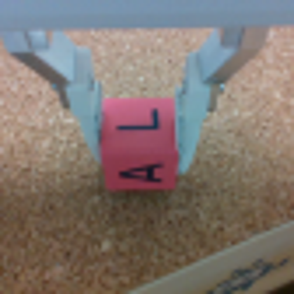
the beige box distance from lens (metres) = 0.252
